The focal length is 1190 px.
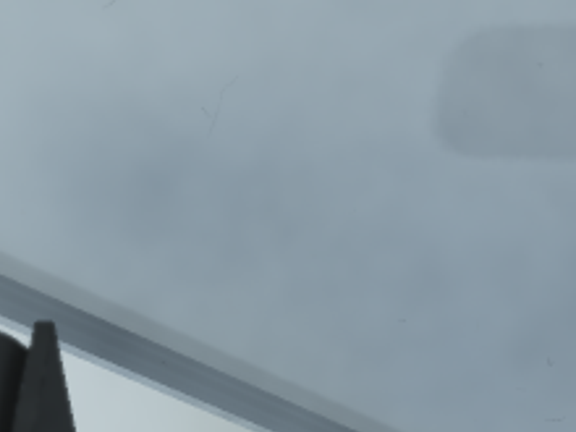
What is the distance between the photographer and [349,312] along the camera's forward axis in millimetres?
202

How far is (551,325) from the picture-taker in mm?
204

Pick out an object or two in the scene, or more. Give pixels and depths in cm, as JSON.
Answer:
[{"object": "tray", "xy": [310, 58], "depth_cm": 16.4}]

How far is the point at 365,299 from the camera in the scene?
199mm

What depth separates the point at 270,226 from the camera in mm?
187

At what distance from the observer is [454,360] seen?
21.1 centimetres

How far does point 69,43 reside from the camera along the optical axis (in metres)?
0.16
